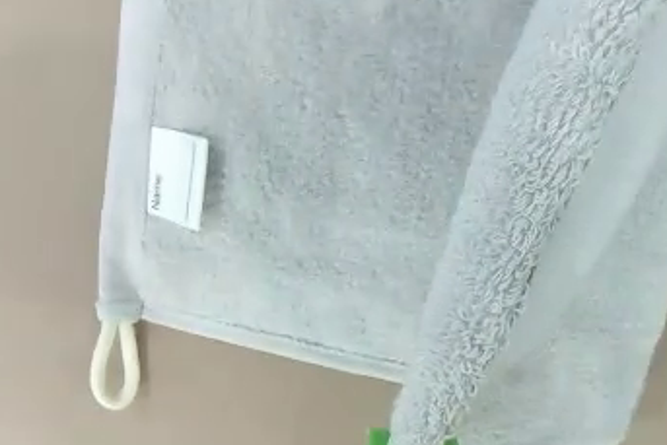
Before I go further, how long is the small white tag? Use centimetres. Leave out the unit.
=> 3.1
